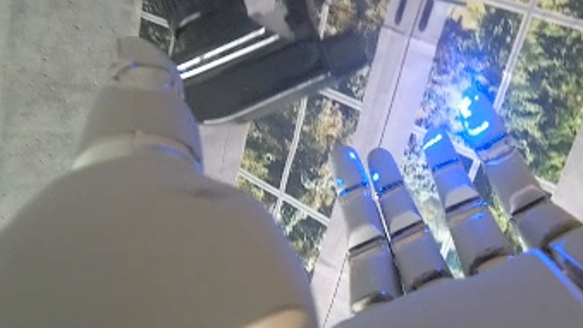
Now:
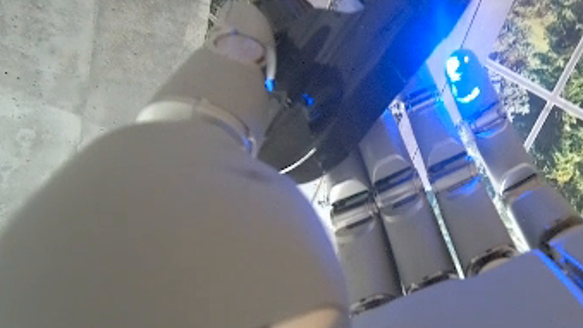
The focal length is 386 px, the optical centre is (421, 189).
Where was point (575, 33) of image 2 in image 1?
[489, 95]
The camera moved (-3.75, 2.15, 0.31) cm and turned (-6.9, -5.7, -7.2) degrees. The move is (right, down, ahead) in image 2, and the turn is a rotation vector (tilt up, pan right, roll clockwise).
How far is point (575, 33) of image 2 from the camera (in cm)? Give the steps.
Match in image 1: (489, 95)
Lens distortion: small, but non-square pixels can throw off triangulation
Depth by eye ~ 52.5 cm
